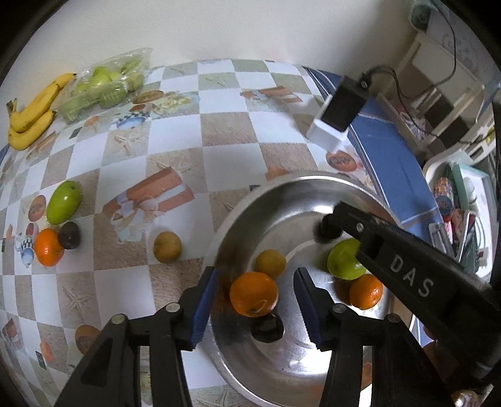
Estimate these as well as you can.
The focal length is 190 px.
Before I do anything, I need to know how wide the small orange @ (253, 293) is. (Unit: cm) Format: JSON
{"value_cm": 3.6}
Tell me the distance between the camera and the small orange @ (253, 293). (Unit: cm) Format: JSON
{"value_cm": 12.9}
